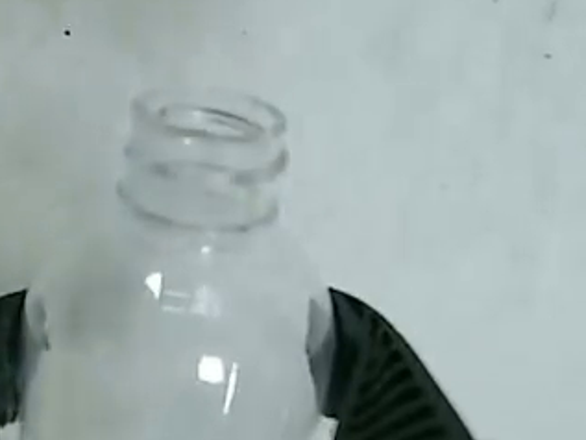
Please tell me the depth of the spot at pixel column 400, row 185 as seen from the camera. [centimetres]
18.0cm
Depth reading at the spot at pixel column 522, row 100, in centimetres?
17.0cm
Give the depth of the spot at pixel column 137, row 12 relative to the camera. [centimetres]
16.0cm
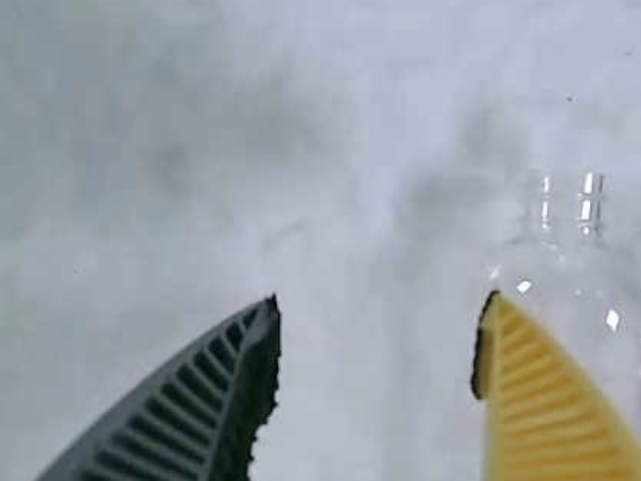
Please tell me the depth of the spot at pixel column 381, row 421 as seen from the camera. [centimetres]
17.0cm
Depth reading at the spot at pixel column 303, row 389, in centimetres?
16.6cm
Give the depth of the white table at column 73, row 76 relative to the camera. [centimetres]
16.0cm
